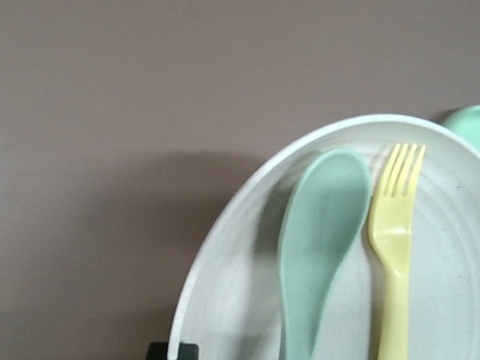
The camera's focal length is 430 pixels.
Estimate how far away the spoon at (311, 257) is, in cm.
17.3
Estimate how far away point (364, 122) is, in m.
0.168
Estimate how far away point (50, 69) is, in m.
0.248
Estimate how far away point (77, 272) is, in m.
0.256
